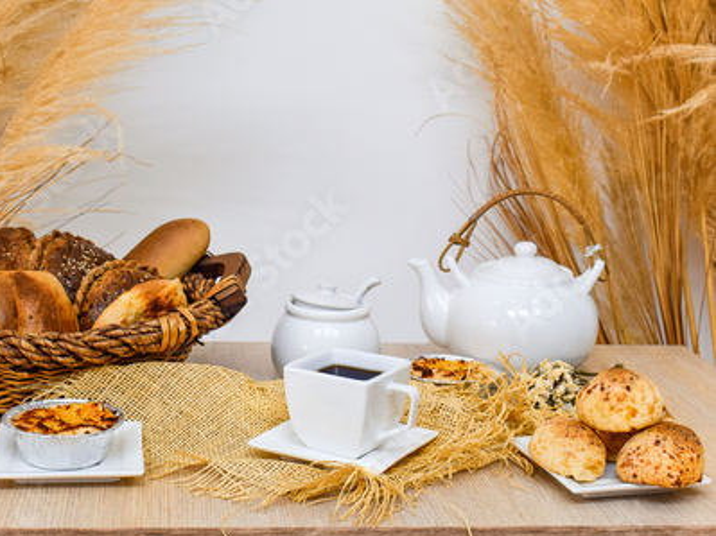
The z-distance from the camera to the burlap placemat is 1.31 meters.
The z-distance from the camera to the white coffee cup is 1.16 meters.
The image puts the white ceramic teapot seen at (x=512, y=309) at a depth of 1.43 meters.
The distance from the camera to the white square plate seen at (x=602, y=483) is 1.15 meters.
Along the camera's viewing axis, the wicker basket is 1.25 meters out.
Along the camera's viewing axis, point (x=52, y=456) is 1.15 meters out.
